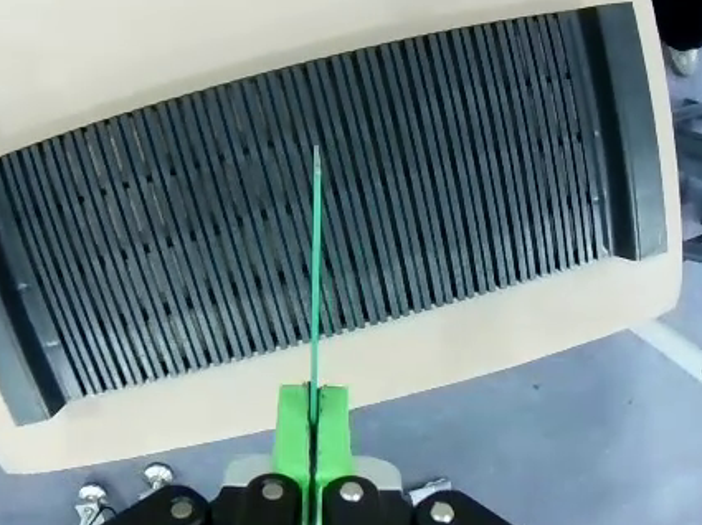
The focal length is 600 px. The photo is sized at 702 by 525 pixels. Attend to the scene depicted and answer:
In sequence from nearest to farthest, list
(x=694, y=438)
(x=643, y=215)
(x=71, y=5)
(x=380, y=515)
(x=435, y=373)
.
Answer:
(x=380, y=515), (x=71, y=5), (x=643, y=215), (x=435, y=373), (x=694, y=438)

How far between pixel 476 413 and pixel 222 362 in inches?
48.33

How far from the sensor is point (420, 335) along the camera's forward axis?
1.412ft

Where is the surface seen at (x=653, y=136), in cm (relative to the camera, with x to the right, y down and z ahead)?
(21.0, -8.6, 36.6)

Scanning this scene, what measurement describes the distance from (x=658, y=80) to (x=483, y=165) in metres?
0.17

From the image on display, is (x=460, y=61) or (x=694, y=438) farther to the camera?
(x=694, y=438)

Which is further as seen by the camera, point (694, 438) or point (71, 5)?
point (694, 438)

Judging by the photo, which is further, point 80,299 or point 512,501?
point 512,501

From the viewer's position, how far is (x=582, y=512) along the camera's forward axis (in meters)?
1.68

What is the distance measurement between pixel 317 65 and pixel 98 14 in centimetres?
15.0

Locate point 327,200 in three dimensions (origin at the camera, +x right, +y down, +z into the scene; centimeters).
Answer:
(-1.4, -3.9, 37.1)

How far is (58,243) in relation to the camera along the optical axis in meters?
0.35

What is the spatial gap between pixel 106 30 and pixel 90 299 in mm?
180

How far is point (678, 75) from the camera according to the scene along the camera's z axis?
1.32m

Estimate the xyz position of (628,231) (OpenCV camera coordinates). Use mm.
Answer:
(198, -21, 389)

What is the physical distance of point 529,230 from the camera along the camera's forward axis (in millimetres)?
395

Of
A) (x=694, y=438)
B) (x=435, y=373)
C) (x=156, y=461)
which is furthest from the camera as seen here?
(x=694, y=438)

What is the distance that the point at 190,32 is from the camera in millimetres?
351

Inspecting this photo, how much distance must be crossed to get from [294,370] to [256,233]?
11.0cm

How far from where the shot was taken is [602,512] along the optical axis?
66.88 inches

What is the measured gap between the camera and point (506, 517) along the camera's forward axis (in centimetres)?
162.2

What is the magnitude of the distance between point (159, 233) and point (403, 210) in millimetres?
157

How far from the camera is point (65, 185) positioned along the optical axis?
0.34 meters
